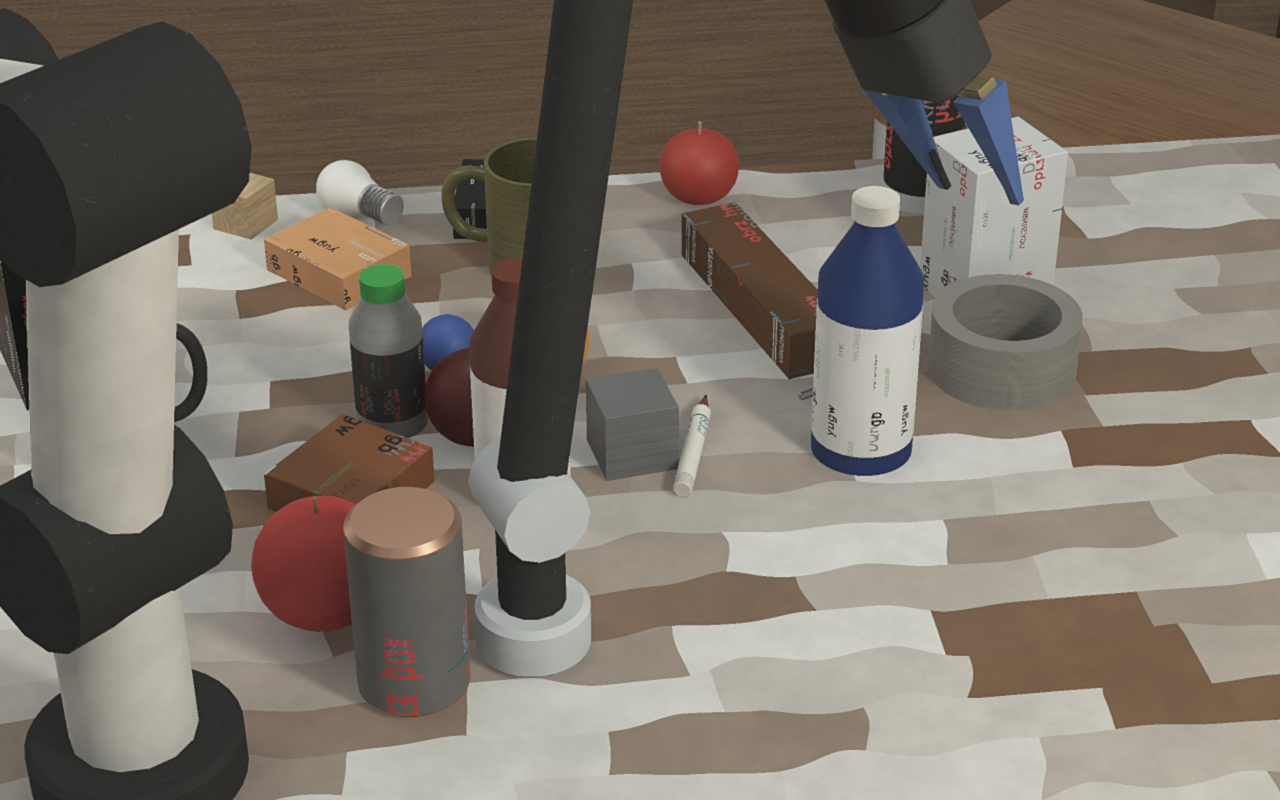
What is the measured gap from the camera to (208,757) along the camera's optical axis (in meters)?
1.28

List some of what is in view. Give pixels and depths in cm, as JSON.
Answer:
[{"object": "block", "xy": [632, 424], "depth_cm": 153.1}, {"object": "marker", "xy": [692, 449], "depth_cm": 155.9}]

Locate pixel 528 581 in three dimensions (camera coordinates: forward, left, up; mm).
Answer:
(1358, 65, -105)

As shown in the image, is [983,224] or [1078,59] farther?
[1078,59]

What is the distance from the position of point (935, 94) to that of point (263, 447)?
0.55m

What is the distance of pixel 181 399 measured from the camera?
1634 millimetres

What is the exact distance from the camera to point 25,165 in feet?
3.33

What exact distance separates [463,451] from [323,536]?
0.22m

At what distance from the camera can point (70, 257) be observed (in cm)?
102.1

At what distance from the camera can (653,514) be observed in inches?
59.83

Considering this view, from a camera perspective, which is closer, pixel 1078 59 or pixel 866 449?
pixel 866 449

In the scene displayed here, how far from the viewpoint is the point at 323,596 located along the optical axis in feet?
4.52

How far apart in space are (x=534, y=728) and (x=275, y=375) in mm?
423

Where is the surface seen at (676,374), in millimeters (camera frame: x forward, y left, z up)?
(1659, -26, 18)

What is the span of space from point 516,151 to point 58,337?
714 mm

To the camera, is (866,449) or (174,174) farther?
(866,449)

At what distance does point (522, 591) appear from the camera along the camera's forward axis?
1.36m

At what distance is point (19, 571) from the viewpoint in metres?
1.19
